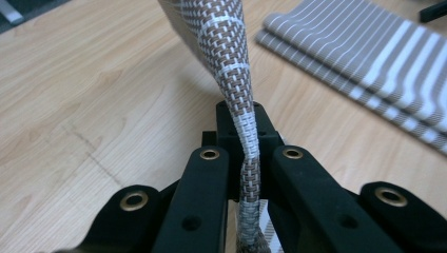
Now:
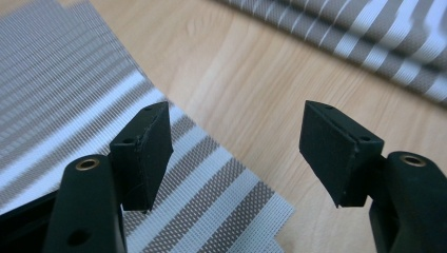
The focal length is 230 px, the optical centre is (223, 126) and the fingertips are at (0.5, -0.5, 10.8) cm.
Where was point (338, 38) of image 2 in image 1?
[352, 87]
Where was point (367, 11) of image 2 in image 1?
[370, 74]
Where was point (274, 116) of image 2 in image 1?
[313, 132]
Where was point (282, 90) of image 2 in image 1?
[316, 116]
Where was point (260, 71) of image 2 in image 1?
[303, 103]
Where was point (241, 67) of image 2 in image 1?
[291, 100]
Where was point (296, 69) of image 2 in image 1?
[325, 104]
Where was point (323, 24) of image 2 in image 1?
[342, 78]
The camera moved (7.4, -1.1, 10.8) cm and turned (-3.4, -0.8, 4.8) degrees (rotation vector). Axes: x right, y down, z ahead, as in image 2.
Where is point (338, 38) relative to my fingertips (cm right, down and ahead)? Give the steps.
Same point in image 1: (352, 87)
Lens distortion: small, but the point shifts too little to triangulate reliably
Depth by eye ≈ 18.0 cm
Right of the camera ≈ 9.1 cm
Down from the camera ≈ -7.0 cm
Offset = (right, down, depth) - fingertips = (9.1, -7.0, 18.0) - (0.5, -0.5, 10.8) = (8.6, -6.5, 7.2) cm
Between the fingers? no
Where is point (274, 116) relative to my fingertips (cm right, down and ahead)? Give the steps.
Same point in image 1: (313, 132)
Lens distortion: small
Without the rotation = (313, 132) rotated by (3.4, 0.8, -4.8) degrees = (316, 111)
Shift in x = 316 - 274 = 42 px
Pixels from centre = 316 - 223 = 93 px
Depth = (focal length × move right - pixels from centre × move ahead) / shift = (230 × 7.4 - 93 × 10.8) / 42 = (1702 - 1004.4) / 42 = 697.6 / 42 = 16.6 cm
Right of the camera = (x - centre x) × depth / focal length = (274 - 223) × 16.6 / 230 = 3.7 cm
Down from the camera = (y - centre y) × depth / focal length = (116 - 126) × 16.6 / 230 = -0.7 cm
Offset = (right, down, depth) - fingertips = (3.7, -0.7, 16.6) - (0.5, -0.5, 10.8) = (3.2, -0.2, 5.8) cm
Between the fingers? no
